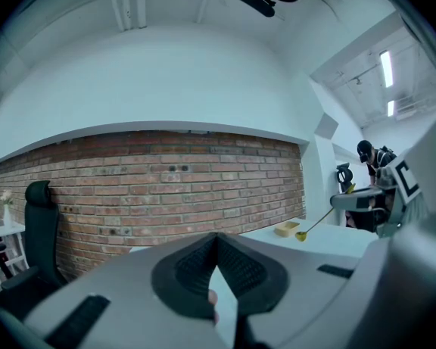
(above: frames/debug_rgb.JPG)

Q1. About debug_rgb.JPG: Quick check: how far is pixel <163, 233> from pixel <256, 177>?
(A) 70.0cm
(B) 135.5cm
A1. (A) 70.0cm

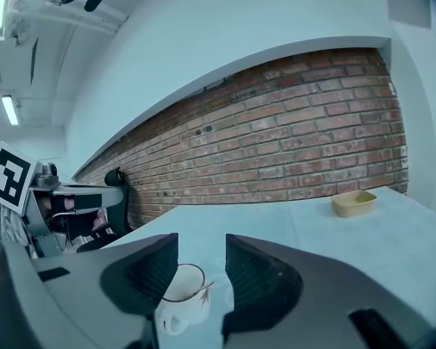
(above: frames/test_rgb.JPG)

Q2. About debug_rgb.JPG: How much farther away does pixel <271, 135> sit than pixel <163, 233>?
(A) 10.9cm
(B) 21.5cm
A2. (B) 21.5cm

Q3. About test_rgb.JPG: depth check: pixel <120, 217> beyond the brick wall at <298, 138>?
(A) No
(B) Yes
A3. (B) Yes

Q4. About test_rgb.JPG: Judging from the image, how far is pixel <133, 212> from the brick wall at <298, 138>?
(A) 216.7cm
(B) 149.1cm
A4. (B) 149.1cm

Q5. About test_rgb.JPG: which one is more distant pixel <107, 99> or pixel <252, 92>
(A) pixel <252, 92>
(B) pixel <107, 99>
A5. (B) pixel <107, 99>

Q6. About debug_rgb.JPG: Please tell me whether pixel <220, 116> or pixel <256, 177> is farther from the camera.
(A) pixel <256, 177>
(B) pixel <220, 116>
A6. (A) pixel <256, 177>

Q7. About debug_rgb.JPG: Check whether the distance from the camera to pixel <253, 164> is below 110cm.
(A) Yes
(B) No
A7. (A) Yes

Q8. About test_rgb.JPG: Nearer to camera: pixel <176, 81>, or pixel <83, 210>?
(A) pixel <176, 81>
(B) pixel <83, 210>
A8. (B) pixel <83, 210>

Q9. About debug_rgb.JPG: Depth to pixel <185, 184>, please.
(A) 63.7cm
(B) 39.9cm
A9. (A) 63.7cm

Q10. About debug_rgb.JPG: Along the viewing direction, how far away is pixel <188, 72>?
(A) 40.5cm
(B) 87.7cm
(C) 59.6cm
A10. (C) 59.6cm

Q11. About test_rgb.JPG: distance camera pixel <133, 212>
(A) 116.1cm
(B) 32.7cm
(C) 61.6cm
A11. (A) 116.1cm

